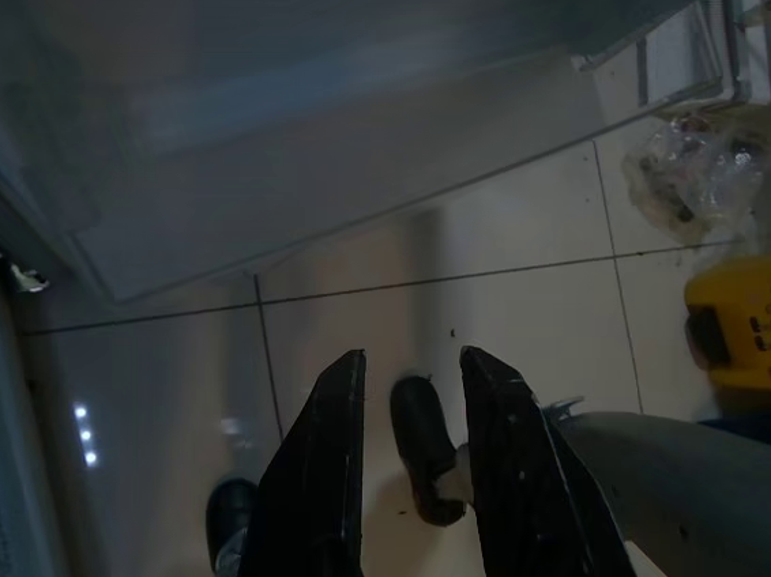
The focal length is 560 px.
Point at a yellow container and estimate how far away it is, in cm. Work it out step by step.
Pixel: (749, 305)
Opposite edges: (748, 257), (748, 387)
Size in the image = 387 - 257 = 130 px
Actual size ~ 21.0 cm
Depth = focal length * actual size / size in the image = 560 * 21.0 / 130 = 90.5 cm
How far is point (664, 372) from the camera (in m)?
0.921
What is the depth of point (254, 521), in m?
0.074
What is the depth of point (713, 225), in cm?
91.6
